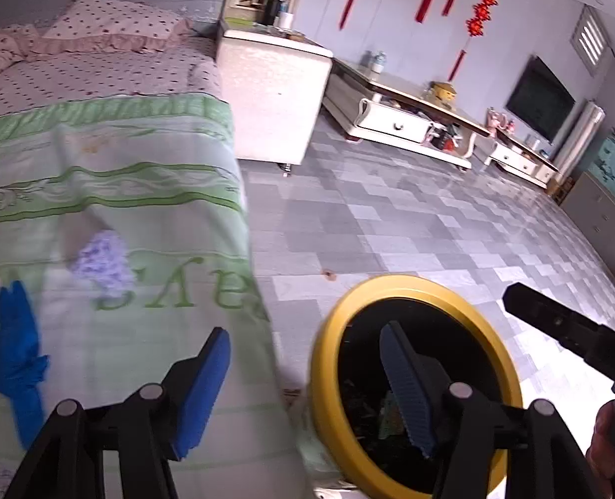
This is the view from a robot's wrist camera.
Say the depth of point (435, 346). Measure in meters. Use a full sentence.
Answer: From the viewpoint of this photo, point (435, 346) is 0.376 m away.
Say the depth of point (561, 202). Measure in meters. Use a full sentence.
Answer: From the viewpoint of this photo, point (561, 202) is 3.444 m away.
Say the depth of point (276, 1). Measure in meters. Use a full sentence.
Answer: From the viewpoint of this photo, point (276, 1) is 1.341 m away.
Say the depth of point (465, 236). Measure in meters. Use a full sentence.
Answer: From the viewpoint of this photo, point (465, 236) is 1.557 m away.
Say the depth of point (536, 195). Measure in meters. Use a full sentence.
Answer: From the viewpoint of this photo, point (536, 195) is 3.192 m away.
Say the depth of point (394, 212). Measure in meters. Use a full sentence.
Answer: From the viewpoint of this photo, point (394, 212) is 1.467 m away.
